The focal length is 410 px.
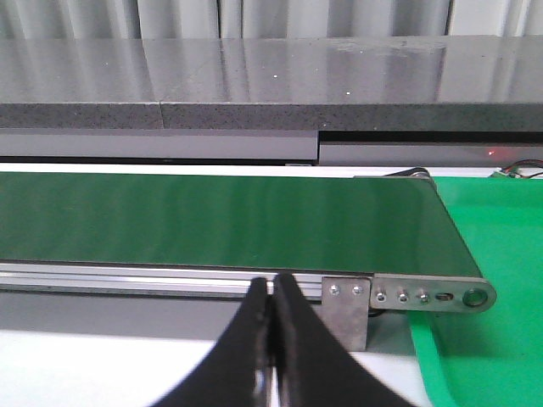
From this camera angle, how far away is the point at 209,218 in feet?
1.148

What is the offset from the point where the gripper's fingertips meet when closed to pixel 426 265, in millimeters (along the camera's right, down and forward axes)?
(103, 17, 168)

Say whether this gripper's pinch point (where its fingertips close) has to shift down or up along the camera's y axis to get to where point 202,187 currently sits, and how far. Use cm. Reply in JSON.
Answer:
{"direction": "up", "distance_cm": 3.8}

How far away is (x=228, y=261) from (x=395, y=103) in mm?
352

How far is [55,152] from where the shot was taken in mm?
625

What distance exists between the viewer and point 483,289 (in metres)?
0.271

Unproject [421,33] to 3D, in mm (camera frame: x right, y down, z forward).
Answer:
(359, -395, 1026)

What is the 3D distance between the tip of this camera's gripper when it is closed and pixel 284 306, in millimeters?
24

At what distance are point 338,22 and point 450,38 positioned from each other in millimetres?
267

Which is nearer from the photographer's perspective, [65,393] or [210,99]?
[65,393]

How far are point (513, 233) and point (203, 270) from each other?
0.322 metres

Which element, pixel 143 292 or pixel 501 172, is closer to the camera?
pixel 143 292

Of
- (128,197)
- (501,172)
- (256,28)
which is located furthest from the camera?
(256,28)

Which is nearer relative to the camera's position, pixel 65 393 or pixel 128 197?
pixel 65 393

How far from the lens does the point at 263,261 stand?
296 millimetres

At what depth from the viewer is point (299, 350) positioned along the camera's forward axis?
0.077 meters

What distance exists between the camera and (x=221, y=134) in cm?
58.8

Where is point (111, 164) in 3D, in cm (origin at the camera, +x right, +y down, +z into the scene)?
(-24.3, -4.4, 62.3)

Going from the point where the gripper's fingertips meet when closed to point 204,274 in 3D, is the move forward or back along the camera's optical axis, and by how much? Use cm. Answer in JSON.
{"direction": "forward", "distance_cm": 17.7}

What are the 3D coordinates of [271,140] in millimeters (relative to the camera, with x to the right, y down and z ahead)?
(-4, -77, 586)

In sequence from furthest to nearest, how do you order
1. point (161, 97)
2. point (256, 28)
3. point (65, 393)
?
1. point (256, 28)
2. point (161, 97)
3. point (65, 393)

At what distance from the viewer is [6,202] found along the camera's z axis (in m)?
0.384

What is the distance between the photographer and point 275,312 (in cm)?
9.2

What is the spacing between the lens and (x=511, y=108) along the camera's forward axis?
20.78 inches

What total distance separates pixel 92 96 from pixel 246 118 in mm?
230

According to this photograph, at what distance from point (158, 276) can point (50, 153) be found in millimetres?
429

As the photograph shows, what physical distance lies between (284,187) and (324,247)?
100 mm
